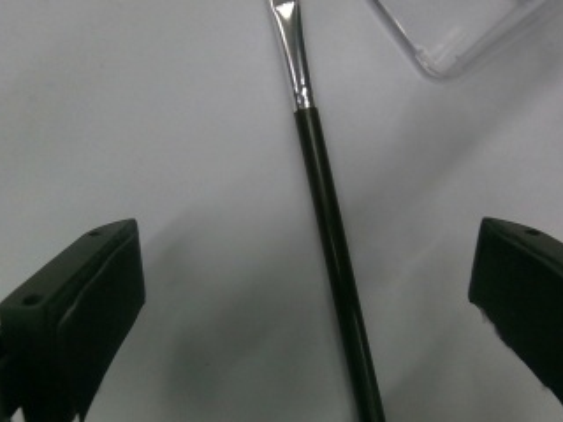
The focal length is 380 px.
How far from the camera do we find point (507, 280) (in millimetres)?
82

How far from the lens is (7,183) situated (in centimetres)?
11.0

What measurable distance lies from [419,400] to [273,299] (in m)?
0.05

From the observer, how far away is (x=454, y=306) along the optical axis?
118 millimetres

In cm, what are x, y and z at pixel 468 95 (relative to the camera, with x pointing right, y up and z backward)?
(6.0, 3.7, -12.3)

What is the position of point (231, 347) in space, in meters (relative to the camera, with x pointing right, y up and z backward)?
(-0.015, -0.040, -0.112)

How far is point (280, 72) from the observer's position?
11.9 centimetres

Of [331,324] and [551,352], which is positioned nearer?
[551,352]

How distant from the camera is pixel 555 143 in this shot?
12.4 cm

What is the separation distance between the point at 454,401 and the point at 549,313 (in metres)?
0.06

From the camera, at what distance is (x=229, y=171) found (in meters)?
0.12

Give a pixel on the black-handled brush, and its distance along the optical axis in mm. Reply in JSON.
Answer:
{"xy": [326, 229], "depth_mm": 116}

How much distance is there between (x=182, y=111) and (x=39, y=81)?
4.4cm

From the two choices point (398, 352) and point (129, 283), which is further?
point (398, 352)

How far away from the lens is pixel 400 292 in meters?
0.12

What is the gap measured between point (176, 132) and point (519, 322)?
10.0 centimetres

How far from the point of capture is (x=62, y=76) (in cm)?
11.4

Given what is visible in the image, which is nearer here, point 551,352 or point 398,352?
point 551,352
